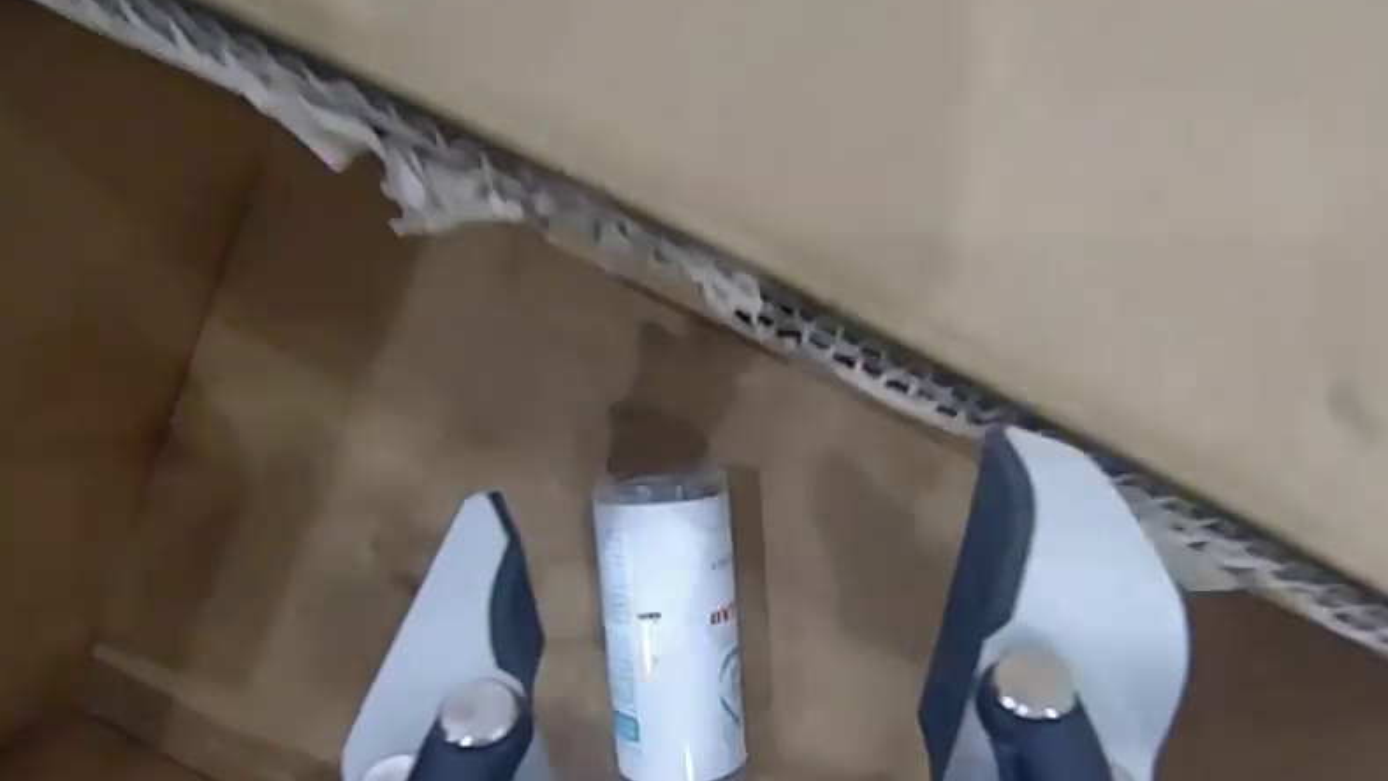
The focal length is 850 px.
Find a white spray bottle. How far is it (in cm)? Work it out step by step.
Pixel: (667, 656)
Edges: (609, 700), (742, 689)
Apparent span = √((742 - 609)² + (700 - 689)²) = 133 px
Actual span ≈ 3.7 cm
Depth = focal length · actual span / apparent span = 850 · 3.7 / 133 = 23.6 cm
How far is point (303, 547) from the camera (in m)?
0.28
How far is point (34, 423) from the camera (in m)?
0.21
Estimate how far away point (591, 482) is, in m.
0.27
